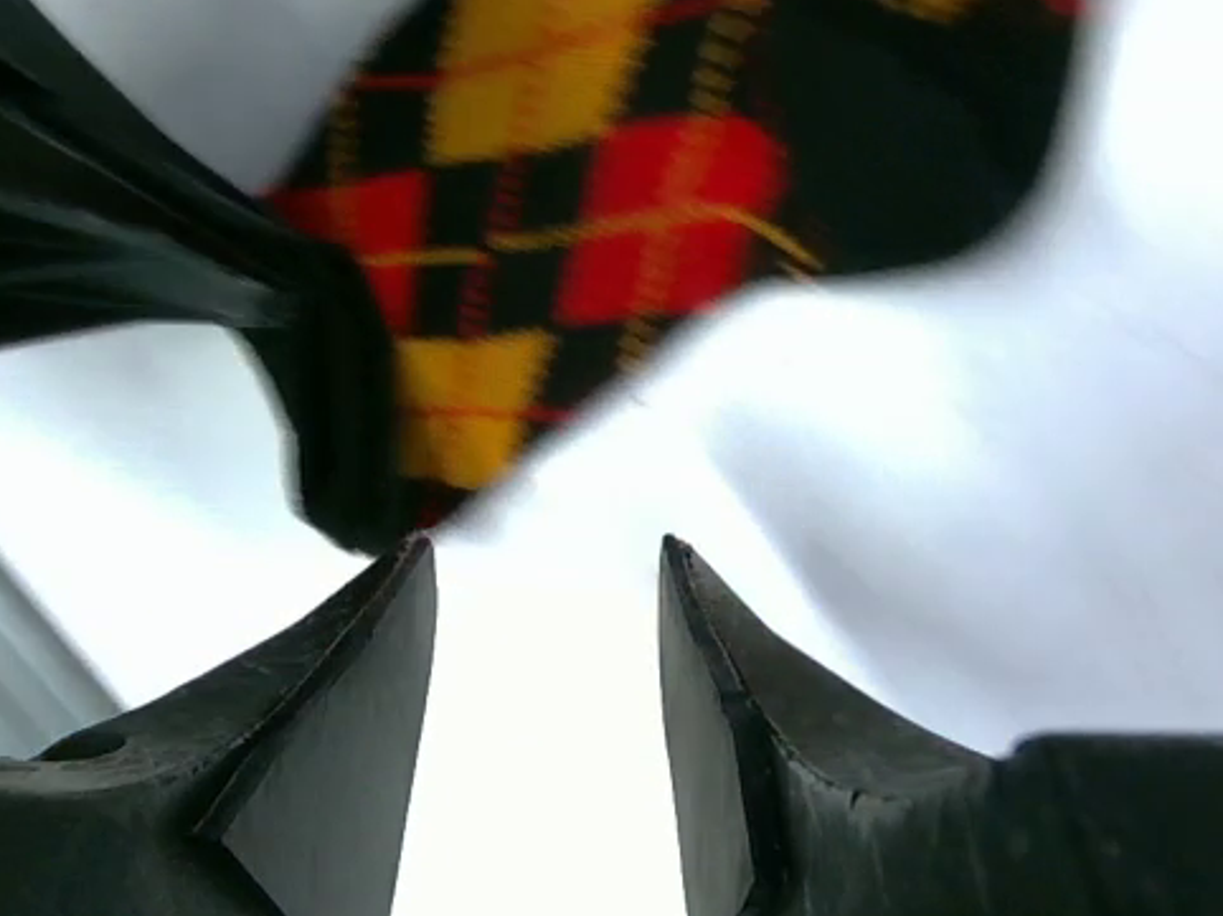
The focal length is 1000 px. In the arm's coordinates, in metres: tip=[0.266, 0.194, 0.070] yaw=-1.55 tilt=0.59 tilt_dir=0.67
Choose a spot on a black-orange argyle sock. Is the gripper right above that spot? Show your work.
Black-orange argyle sock: at (724, 64)
Where the gripper would land: (671, 419)
Gap right in the picture ≈ 0.011 m
Gap up in the picture ≈ 0.069 m
Picture right, in the arm's axes = (cos(yaw), sin(yaw)) = (cos(-1.55), sin(-1.55)) = (0.021, -1.000)
Picture up, in the arm's axes = (-sin(yaw), cos(yaw)) = (1.000, 0.021)
Move = gap right · picture right + gap up · picture up = 0.011 · (0.021, -1.000) + 0.069 · (1.000, 0.021) = (0.069, -0.010) m
New position = tip + move = (0.266, 0.194) + (0.069, -0.010) = (0.335, 0.184) m
Length of the move = √(0.069² + (-0.010)²) = 0.070 m
Lined up (within 0.02 m)? 0.070 ≥ 0.02, so no
